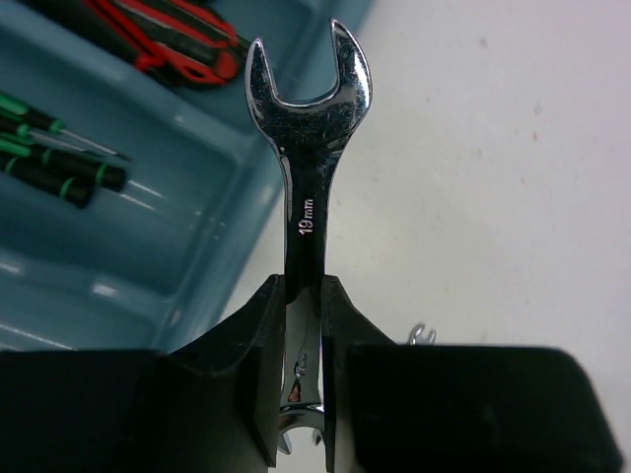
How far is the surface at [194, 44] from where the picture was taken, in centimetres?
25.9
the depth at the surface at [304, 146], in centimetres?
12.0
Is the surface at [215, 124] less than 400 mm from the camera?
Yes
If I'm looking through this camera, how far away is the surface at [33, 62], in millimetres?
226
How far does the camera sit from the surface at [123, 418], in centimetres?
3.1
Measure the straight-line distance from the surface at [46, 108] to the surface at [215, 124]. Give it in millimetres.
114
